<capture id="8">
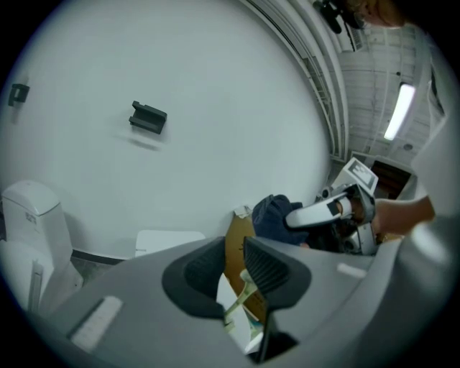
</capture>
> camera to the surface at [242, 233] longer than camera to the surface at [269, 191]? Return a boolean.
false
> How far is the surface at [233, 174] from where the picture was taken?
~83.2 cm
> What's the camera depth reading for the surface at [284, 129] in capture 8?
~99.7 cm
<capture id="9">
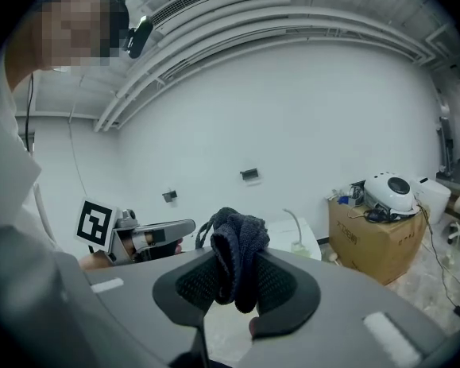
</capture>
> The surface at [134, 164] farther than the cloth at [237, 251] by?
~172.8 cm
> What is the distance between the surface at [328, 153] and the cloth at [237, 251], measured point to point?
~146.1 cm
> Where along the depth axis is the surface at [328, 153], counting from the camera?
~102.5 cm
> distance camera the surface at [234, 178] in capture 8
~85.0 cm
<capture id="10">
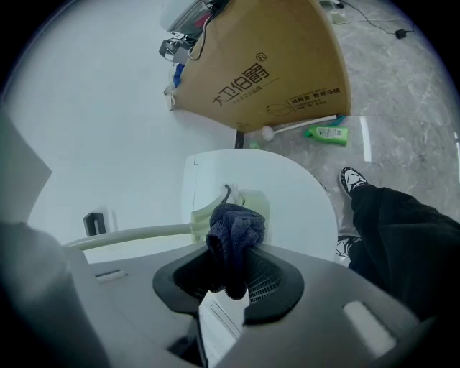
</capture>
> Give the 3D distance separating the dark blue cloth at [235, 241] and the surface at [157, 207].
~75.2 cm
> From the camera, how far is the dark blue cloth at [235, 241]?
~9.0 cm
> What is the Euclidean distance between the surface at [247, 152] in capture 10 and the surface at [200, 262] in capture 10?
~22.8 cm
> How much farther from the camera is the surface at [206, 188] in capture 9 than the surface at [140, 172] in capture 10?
94.8 cm
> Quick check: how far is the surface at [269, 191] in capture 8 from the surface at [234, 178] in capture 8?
~51.2 cm
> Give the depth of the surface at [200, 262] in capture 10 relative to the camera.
~7.3 cm
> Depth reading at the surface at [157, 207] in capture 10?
~64.9 cm
